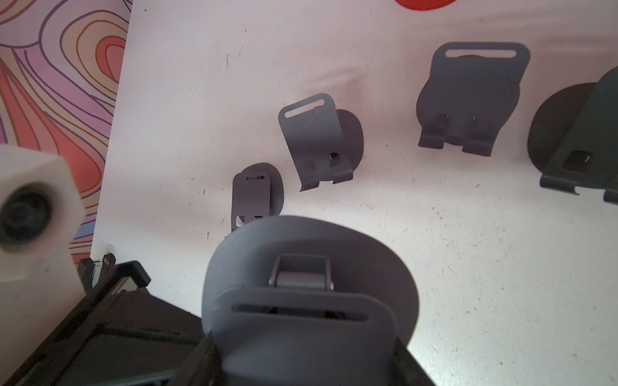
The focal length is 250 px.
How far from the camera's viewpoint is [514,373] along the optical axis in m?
0.220

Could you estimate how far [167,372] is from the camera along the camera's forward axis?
0.093 m

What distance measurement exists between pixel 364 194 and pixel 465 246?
0.111 metres

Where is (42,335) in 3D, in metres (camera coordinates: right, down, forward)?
(-0.110, 0.055, 0.097)

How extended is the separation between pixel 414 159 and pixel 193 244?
345 mm

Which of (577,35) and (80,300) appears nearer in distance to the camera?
(80,300)

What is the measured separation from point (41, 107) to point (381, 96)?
638 mm

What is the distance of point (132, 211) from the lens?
0.468 m

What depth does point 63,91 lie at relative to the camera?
1.646ft

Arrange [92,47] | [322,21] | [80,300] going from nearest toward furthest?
1. [80,300]
2. [322,21]
3. [92,47]

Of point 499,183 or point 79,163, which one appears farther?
point 79,163

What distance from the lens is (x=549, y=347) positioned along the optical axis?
8.37 inches

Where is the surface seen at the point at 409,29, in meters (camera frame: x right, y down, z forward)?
(0.115, -0.175, 0.291)

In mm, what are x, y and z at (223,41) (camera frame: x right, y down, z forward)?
(-143, -235, 414)

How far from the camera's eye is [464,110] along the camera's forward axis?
21.4 centimetres

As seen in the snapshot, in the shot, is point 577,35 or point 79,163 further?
point 79,163

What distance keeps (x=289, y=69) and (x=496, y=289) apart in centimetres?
34.1

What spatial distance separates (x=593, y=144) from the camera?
180 mm

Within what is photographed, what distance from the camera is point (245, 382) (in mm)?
88

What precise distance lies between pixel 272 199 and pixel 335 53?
0.199 m

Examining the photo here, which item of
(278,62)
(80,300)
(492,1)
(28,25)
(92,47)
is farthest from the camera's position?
(92,47)

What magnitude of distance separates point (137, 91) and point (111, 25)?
0.657ft

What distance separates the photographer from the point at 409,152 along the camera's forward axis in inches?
10.90
